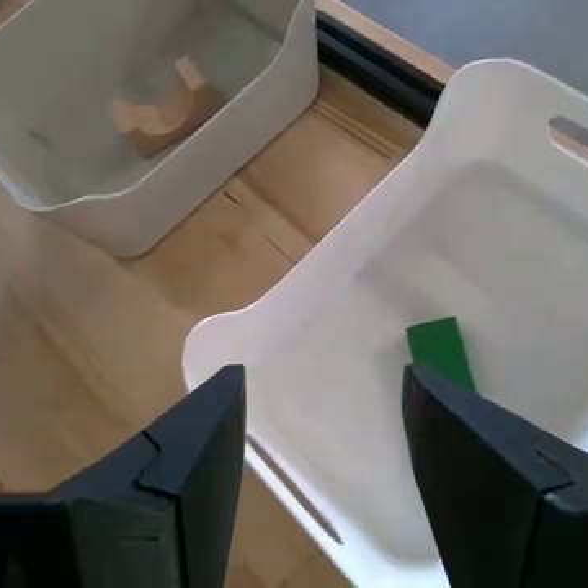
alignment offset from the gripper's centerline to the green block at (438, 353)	65 mm right, 59 mm down
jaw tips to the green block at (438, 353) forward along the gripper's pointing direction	132 mm
